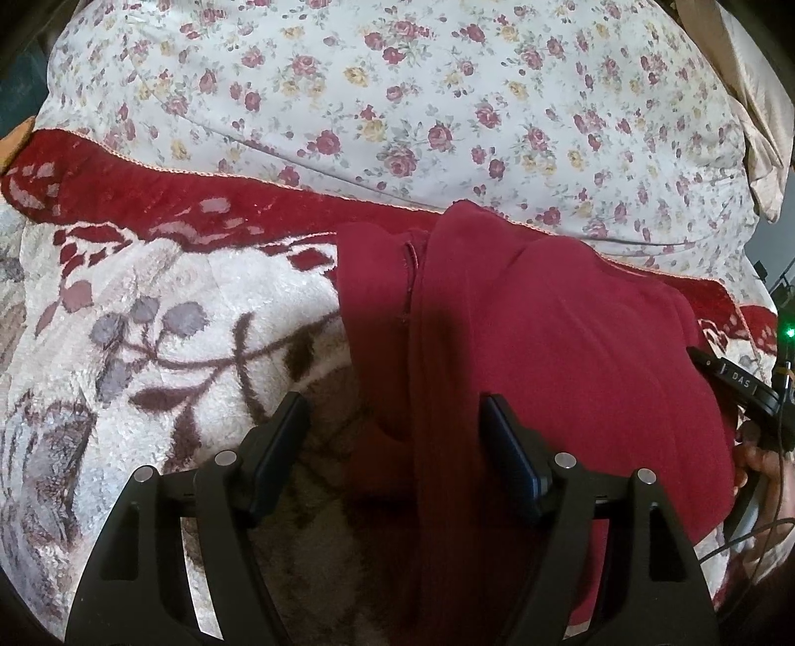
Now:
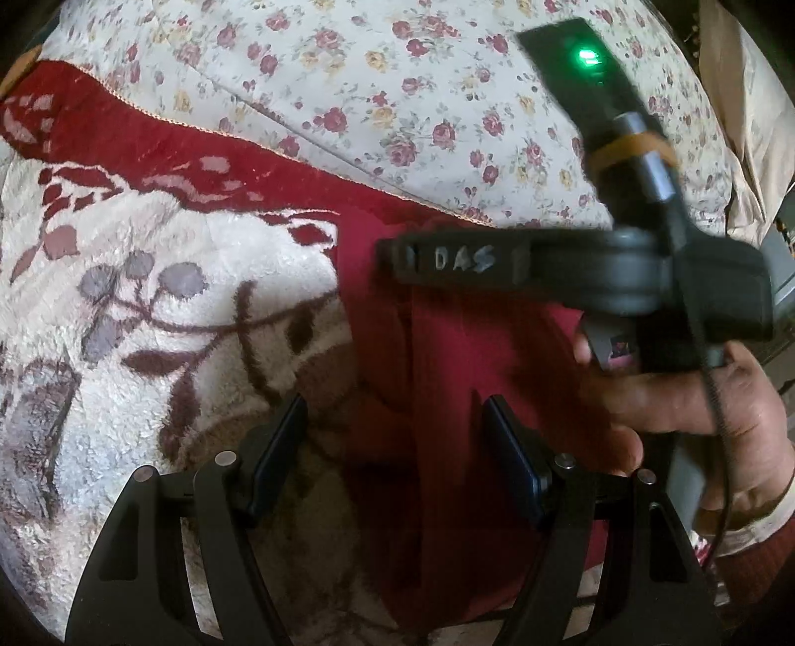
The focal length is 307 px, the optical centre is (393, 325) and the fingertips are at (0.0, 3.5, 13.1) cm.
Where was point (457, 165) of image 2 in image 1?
[460, 165]
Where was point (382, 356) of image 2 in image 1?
[385, 375]
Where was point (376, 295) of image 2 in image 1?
[377, 307]
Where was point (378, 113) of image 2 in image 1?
[369, 127]
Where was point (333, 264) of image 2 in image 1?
[334, 284]
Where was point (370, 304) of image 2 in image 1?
[370, 317]
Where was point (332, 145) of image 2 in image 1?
[330, 168]
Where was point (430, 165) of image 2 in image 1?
[433, 170]
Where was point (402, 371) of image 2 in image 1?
[405, 389]
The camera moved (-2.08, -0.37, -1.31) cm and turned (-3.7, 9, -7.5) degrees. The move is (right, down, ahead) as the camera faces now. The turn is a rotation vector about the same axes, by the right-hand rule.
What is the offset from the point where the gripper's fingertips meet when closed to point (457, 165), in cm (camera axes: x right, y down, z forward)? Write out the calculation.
In image 1: (460, 165)
Lens distortion: too large to triangulate
Estimated depth ≈ 28.8 cm
Right of the camera ≈ 6.8 cm
Down from the camera ≈ -16.9 cm
From the fingertips = (right, down, depth) - fingertips = (6.8, -16.9, 28.8) - (0.0, 3.5, 13.1) = (6.8, -20.4, 15.7) cm
Between the fingers? no
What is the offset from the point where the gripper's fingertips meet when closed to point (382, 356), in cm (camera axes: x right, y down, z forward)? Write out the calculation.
In image 1: (385, 375)
Lens distortion: small
Corrected for the turn = (385, 375) rotated by (3.7, -9, 7.5) degrees = (331, 351)
Parallax in x = 331 - 382 = -51 px
Pixels from centre = 331 - 393 = -62 px
Depth = (focal length × move right - pixels from centre × move ahead) / parallax = (307 × (-2.08) - (-62) × (-1.31)) / (-51) = (-638.56 - 81.22) / (-51) = -719.78 / (-51) = 14.1 cm
Right of the camera = (x - centre x) × depth / focal length = (382 - 393) × 14.1 / 307 = -0.5 cm
Down from the camera = (y - centre y) × depth / focal length = (356 - 325) × 14.1 / 307 = 1.4 cm
From the fingertips = (right, down, depth) - fingertips = (-0.5, 1.4, 14.1) - (0.0, 3.5, 13.1) = (-0.5, -2.1, 1.0) cm
Between the fingers? no
